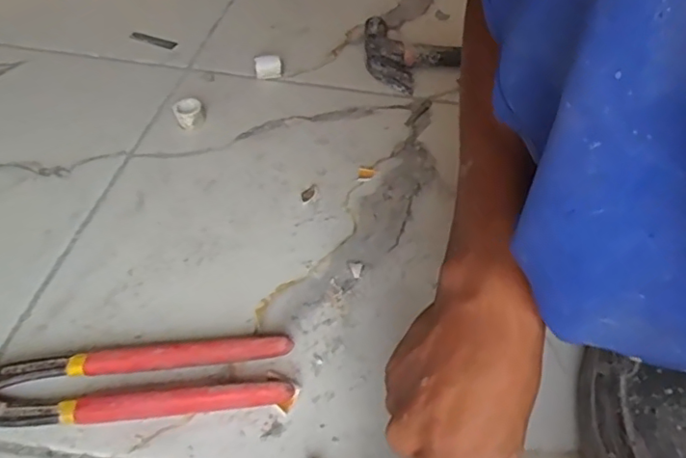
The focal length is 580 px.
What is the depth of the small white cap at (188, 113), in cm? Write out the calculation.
Edges: (173, 112), (204, 112)
True size ≈ 3.1 cm
Apparent size = 204 - 173 = 31 px
Depth = focal length · true size / apparent size = 580 · 3.1 / 31 = 58.0 cm
